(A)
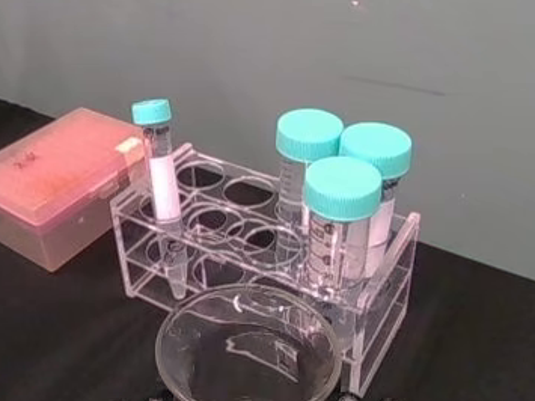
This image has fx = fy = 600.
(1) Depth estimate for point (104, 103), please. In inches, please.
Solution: Around 37.3 inches.
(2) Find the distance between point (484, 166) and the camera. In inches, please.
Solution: Point (484, 166) sits about 26.6 inches away.
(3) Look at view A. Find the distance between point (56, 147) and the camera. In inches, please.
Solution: Maybe 16.6 inches.
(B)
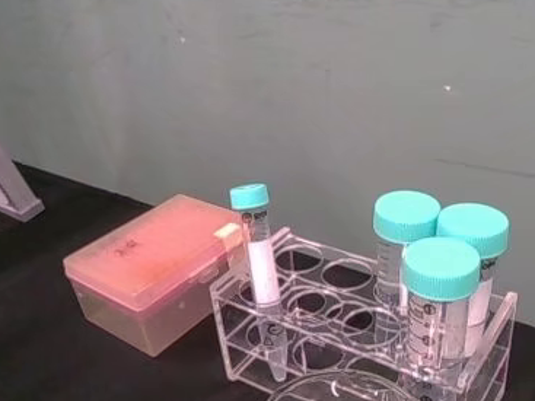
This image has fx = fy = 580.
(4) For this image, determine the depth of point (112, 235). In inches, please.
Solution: The camera is 17.3 inches from point (112, 235).
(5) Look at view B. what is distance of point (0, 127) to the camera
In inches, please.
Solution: Roughly 52.3 inches from the viewpoint.
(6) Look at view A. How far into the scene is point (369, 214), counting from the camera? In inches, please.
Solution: Its depth is about 10.5 inches.
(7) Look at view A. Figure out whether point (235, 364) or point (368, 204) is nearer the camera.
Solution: Point (235, 364), I think.
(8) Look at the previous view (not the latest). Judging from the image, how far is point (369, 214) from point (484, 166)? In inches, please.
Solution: Around 17.9 inches, point to point.
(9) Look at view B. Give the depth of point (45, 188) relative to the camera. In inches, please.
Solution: Roughly 25.4 inches from the viewpoint.
